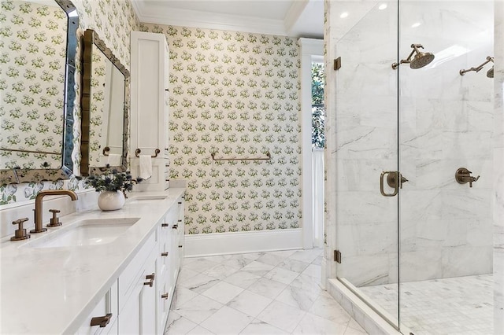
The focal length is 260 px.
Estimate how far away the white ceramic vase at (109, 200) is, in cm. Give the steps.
Endpoints: (97, 200), (125, 200)
Actual size ≈ 16.4 cm
Size in pixels = 125 - 97 = 28 px
Depth = focal length * actual size / size in pixels = 260 * 16.4 / 28 = 152.3 cm
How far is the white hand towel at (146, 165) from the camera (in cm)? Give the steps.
Endpoints: (145, 154), (145, 179)
Actual size ≈ 24.2 cm
Size in pixels = 179 - 154 = 25 px
Depth = focal length * actual size / size in pixels = 260 * 24.2 / 25 = 251.7 cm
